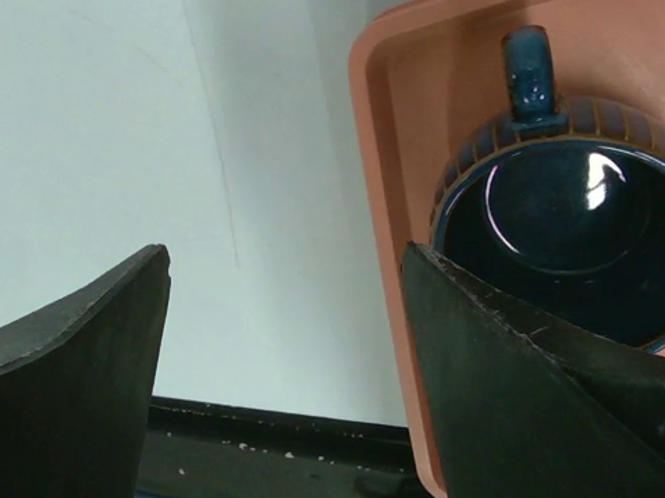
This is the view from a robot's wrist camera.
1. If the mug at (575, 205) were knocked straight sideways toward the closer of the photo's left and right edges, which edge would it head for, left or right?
right
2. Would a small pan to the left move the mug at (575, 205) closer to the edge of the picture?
yes
